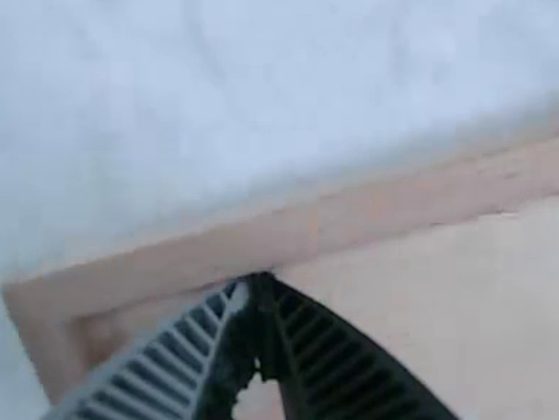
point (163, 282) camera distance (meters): 0.119
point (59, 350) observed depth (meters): 0.125
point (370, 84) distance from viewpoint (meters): 0.104
